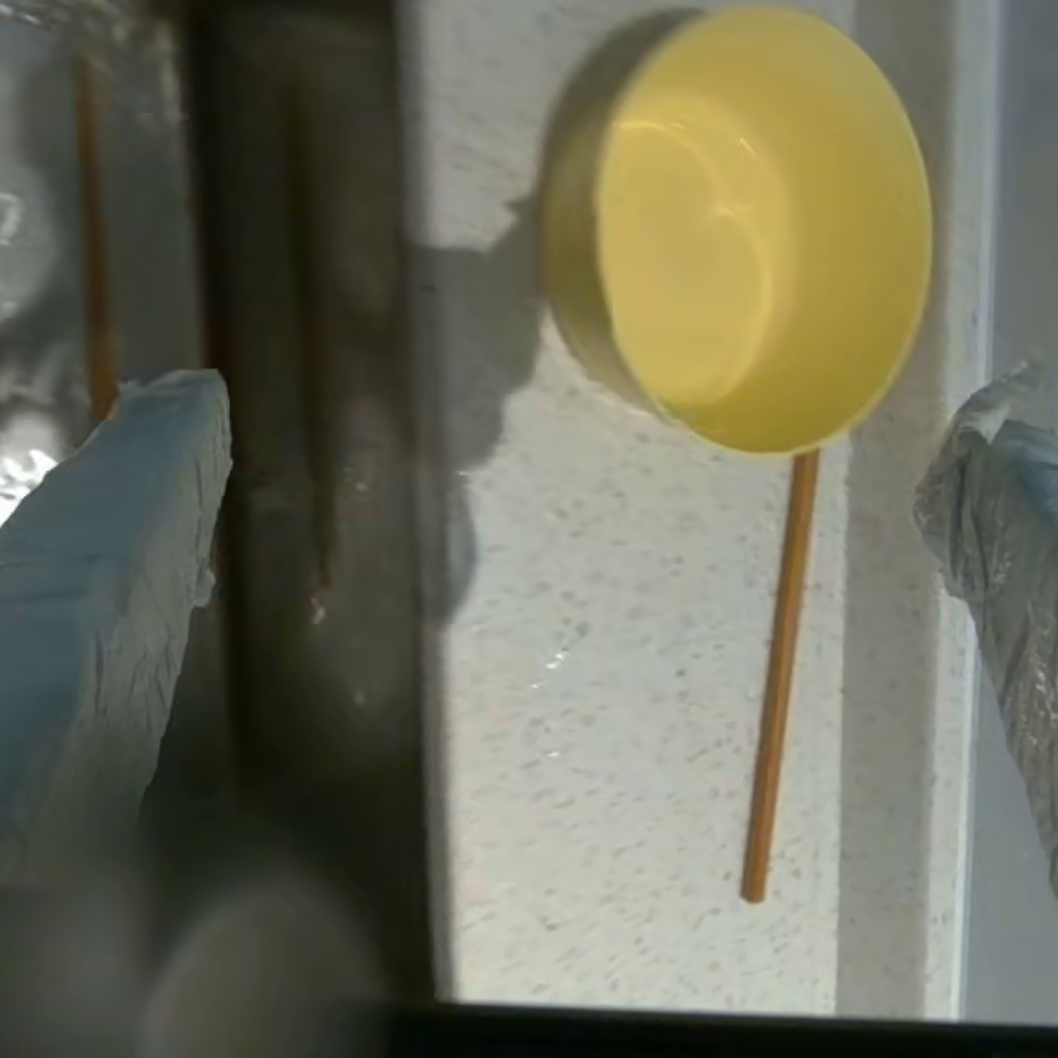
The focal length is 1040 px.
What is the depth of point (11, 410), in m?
0.44
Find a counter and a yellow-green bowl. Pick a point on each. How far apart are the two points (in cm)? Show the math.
Counter: pixel (583, 739), depth ≈ 32.7 cm
Yellow-green bowl: pixel (758, 227), depth ≈ 33.0 cm
Offset across the image ≈ 17.3 cm
Depth offset = 33.0 - 32.7 = 0.3 cm
Straight-line distance = √(offset across the image² + depth offset²) = √(17.3² + 0.3²) = 17.3 cm
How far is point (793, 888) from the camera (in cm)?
37.1
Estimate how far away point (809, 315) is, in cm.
32.6
